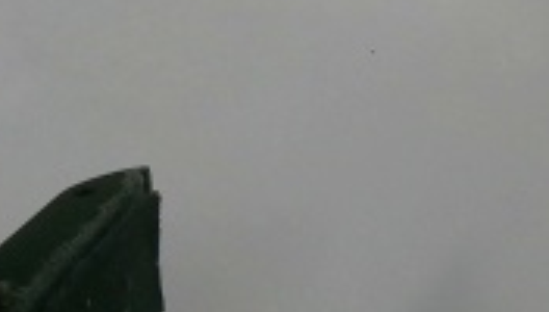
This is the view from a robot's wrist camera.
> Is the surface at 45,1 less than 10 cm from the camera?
no
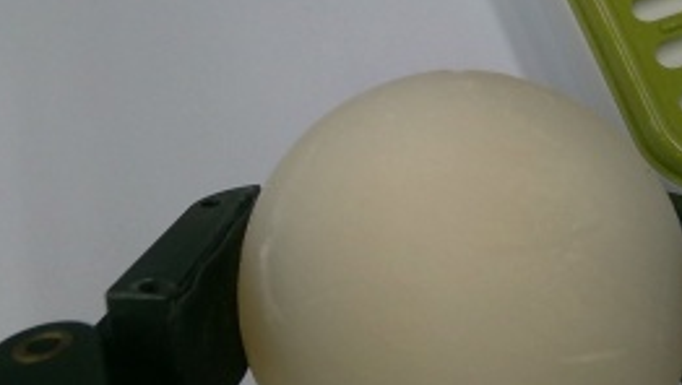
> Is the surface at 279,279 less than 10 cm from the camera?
yes
